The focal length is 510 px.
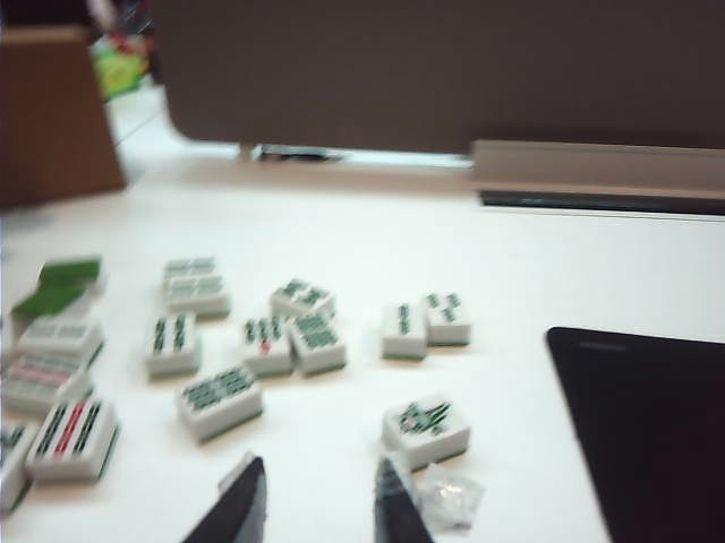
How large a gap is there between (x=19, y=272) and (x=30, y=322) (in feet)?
0.399

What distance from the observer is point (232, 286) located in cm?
45.8

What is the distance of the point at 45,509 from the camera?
26.4cm

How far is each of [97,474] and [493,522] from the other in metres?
0.212

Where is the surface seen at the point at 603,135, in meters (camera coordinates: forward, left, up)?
(0.714, -0.319, 0.190)

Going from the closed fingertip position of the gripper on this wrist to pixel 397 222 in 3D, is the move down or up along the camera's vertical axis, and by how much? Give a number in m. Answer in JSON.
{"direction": "up", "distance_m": 0.096}

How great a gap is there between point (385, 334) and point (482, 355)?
3.04 inches

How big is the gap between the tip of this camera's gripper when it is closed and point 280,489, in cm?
20.7

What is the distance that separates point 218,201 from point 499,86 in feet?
1.288

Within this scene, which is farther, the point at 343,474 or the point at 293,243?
the point at 293,243

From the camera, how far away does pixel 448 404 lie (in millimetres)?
313

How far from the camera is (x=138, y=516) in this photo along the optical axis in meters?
0.264

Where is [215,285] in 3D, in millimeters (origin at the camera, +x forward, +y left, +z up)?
(416, 126, -10)

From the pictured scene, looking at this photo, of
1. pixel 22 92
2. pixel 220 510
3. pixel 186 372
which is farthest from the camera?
pixel 22 92

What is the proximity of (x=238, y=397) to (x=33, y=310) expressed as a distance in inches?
7.45

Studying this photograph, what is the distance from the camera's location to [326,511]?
271 millimetres

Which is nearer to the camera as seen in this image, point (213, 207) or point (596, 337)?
point (596, 337)

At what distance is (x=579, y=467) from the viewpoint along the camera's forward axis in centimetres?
30.4

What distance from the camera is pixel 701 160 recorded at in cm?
69.7

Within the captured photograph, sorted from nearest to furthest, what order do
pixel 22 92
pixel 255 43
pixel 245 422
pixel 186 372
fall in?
1. pixel 245 422
2. pixel 186 372
3. pixel 22 92
4. pixel 255 43

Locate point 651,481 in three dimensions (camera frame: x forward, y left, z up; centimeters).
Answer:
(29.4, -15.9, -11.9)

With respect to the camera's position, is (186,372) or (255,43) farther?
(255,43)

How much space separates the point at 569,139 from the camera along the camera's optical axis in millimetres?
719

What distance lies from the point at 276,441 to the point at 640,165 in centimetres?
62.6

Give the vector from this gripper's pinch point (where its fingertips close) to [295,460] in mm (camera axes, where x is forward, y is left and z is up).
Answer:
(203, 35, -71)

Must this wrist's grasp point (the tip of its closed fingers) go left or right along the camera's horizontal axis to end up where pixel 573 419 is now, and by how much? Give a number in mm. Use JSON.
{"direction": "right", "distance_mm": 140}

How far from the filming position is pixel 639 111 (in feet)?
2.276
